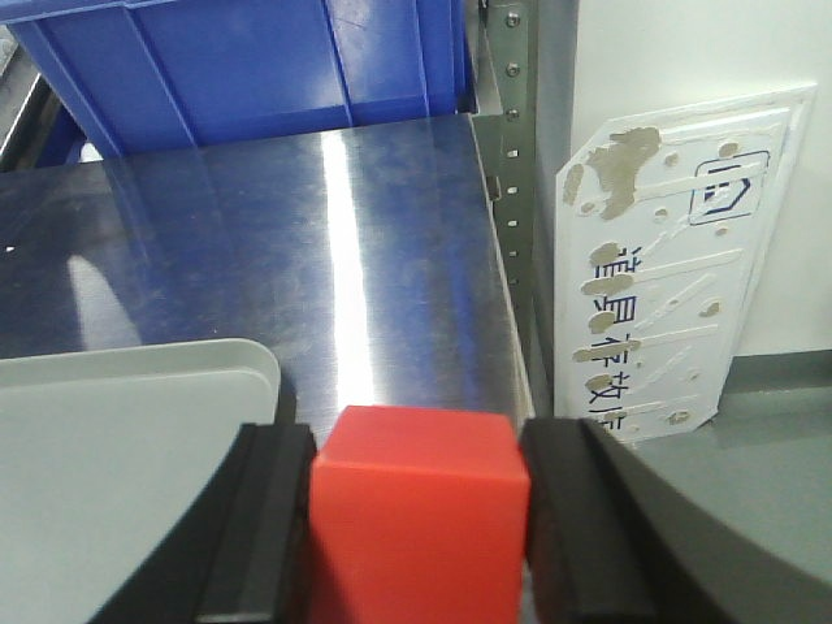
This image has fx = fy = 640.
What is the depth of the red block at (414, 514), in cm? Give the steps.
Physical size: about 3.3 cm
Endpoints: (311, 514), (527, 514)
Size in pixels = 527 - 311 = 216 px
Distance = focal length * physical size / size in pixels = 640 * 3.3 / 216 = 9.8 cm
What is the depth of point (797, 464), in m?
1.11
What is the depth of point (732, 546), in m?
0.08
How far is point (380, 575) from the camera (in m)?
0.10
